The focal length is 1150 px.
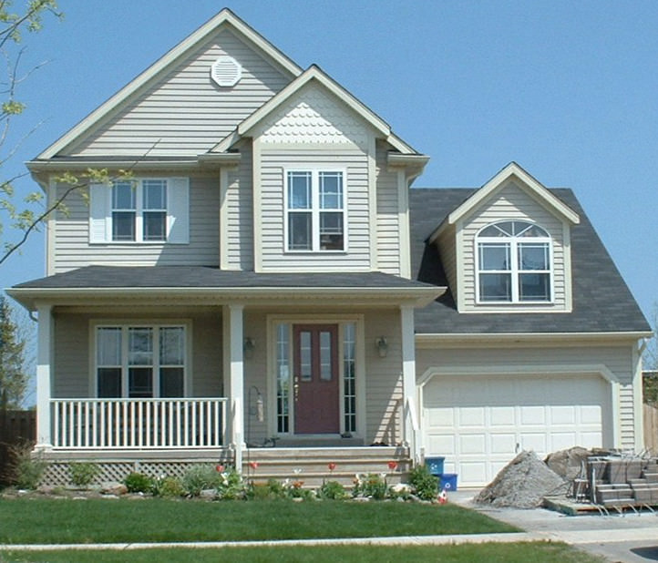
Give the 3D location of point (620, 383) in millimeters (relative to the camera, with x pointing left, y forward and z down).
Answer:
(-5868, 23109, 2066)

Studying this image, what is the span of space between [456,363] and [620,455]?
14.6ft

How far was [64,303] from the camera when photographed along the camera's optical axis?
20734 millimetres

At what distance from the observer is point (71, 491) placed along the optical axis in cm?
1947

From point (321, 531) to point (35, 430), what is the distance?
10016 mm

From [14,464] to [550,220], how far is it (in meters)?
11.7

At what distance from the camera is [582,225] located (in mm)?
26156

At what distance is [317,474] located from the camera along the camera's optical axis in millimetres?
20047

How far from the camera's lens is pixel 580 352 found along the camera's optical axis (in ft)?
76.0

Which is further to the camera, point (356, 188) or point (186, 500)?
point (356, 188)

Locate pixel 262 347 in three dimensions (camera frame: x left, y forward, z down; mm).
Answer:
(1300, 22250, 1282)

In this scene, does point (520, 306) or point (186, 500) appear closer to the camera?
point (186, 500)

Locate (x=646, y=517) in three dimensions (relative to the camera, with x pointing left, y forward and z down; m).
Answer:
(-4.63, 16.72, 3.45)

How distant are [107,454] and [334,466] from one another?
13.2 ft

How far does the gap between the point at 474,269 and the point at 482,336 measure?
151cm

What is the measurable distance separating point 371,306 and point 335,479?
3.78 metres

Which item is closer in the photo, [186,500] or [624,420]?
[186,500]

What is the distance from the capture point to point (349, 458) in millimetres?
20234

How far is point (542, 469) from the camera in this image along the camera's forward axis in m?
19.1

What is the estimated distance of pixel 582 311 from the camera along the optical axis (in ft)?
76.9

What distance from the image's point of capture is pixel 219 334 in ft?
74.4
